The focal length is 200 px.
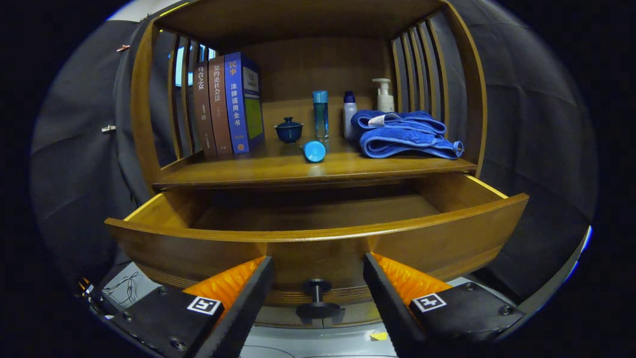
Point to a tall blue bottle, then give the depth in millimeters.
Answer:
(319, 113), 458 millimeters

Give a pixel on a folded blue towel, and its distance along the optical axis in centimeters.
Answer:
[405,134], 27.9 centimeters

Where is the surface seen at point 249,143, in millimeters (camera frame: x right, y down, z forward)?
(-156, -93, 422)

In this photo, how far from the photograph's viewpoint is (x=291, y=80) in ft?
1.637

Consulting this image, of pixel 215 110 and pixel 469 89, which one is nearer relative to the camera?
pixel 469 89

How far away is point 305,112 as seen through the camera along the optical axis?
1.780 feet

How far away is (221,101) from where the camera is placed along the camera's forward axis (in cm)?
35.9

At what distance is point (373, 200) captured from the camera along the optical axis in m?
0.394

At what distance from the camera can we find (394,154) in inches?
12.77

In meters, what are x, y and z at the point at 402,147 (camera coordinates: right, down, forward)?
(0.137, -0.058, 0.294)

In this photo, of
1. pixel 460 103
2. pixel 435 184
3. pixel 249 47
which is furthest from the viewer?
pixel 460 103

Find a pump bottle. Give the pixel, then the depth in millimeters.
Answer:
[385,95], 448 millimeters

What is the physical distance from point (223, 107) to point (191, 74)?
0.141 meters

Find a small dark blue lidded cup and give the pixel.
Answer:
[289, 130]

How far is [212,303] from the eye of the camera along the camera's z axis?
63 mm

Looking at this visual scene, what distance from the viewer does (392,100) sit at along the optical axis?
45.0 centimetres

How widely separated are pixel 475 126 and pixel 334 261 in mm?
303

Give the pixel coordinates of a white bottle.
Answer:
[349,115]

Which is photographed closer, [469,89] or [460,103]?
[469,89]

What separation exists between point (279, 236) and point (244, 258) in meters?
0.039

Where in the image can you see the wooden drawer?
[312, 247]

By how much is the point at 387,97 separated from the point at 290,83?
273mm

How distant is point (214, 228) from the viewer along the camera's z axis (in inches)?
12.68
